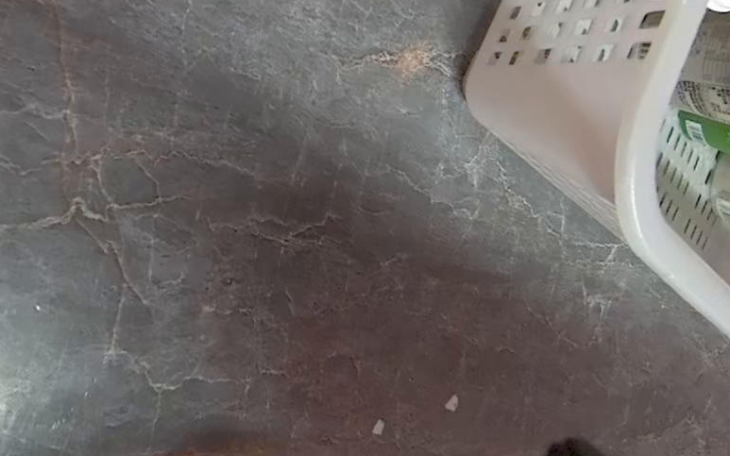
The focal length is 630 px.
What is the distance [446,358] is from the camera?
345 millimetres

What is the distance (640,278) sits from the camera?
444 mm

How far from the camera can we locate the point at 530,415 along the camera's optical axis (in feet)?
1.33

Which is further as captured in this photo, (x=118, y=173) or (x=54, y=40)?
(x=118, y=173)

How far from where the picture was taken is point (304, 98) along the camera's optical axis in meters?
0.25

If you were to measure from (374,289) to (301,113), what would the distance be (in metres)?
0.09

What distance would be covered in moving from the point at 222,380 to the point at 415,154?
123 mm

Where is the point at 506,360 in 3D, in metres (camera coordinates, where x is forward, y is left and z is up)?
(0.377, -0.070, -0.062)

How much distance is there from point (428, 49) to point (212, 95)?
10.6cm

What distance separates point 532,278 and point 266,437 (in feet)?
0.55

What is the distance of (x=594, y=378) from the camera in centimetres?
43.7

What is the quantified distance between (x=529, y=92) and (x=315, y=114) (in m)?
0.08

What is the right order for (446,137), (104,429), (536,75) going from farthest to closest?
(446,137), (536,75), (104,429)

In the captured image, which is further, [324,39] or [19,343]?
[324,39]

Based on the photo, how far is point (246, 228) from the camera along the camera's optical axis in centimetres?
24.7

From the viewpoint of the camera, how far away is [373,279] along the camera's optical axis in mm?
299

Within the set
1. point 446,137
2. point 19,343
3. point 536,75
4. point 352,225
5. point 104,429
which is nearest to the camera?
point 19,343

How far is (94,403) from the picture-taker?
22.6cm

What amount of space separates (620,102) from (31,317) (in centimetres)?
19.9

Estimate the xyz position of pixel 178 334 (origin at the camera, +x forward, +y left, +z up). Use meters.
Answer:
(0.241, 0.072, -0.037)

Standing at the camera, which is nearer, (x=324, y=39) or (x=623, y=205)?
(x=623, y=205)

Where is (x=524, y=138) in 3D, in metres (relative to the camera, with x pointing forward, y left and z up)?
(0.270, -0.061, 0.035)

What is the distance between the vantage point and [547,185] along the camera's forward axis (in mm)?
360
